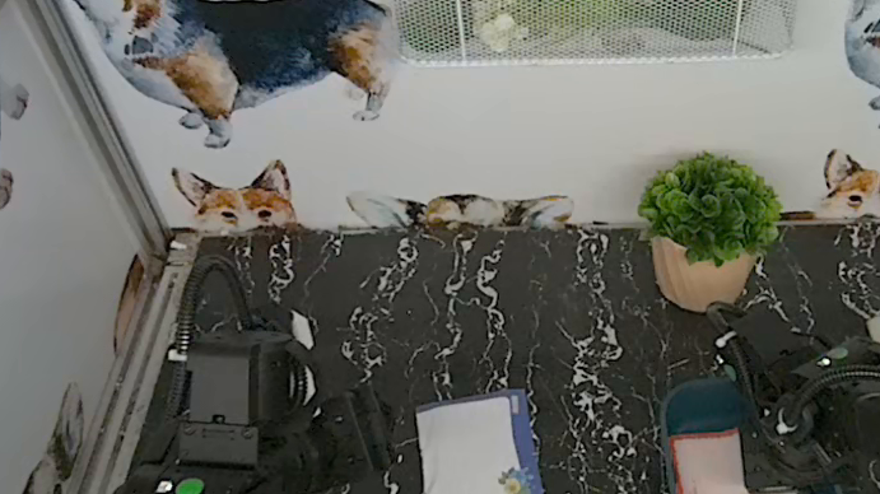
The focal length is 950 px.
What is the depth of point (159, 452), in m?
0.602
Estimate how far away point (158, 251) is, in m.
1.246
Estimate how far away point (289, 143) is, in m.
1.167
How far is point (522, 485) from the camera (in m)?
0.996
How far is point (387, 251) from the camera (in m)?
1.221
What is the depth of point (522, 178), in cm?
122.7
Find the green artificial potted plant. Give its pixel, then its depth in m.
(706, 219), 1.013 m
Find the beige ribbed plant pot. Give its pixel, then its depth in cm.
(704, 287), 110.7 cm
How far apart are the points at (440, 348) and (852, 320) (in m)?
0.494
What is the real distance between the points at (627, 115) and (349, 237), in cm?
39.8
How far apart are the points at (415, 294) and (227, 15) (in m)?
0.379
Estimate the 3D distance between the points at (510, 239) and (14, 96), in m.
0.572
